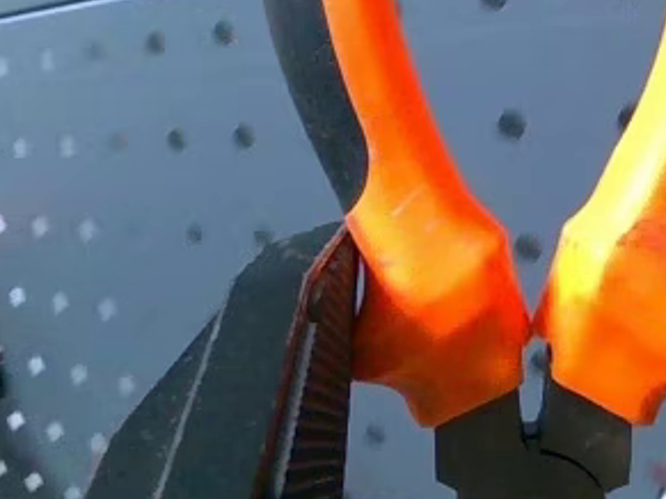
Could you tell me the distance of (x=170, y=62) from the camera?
0.23 meters

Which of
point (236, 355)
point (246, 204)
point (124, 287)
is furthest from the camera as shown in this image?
point (124, 287)

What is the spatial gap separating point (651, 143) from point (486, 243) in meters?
0.02

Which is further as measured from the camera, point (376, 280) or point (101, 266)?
point (101, 266)

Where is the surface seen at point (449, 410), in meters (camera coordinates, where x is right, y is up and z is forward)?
(0.012, -0.017, 0.094)

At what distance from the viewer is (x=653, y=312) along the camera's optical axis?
0.09 metres

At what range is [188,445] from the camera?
6.7 cm

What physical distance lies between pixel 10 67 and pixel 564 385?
23.1 centimetres

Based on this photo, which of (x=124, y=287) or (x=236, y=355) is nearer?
(x=236, y=355)

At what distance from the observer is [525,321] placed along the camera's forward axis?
0.303 feet

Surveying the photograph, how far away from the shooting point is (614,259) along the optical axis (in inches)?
3.36

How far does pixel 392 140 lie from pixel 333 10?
13mm

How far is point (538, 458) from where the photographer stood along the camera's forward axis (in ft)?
0.31

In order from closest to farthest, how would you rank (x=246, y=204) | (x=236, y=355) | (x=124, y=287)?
1. (x=236, y=355)
2. (x=246, y=204)
3. (x=124, y=287)

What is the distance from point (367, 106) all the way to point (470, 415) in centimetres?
3.5

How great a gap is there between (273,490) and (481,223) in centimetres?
3.5

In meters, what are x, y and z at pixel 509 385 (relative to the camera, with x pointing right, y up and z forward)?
(0.018, -0.014, 0.093)

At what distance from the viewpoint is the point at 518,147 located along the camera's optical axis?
0.18 meters

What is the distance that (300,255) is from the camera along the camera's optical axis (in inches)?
3.42

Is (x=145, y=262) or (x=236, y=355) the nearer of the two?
(x=236, y=355)

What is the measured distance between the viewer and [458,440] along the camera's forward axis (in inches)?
3.78

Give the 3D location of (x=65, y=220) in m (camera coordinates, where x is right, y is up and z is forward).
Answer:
(-0.079, 0.009, 0.282)
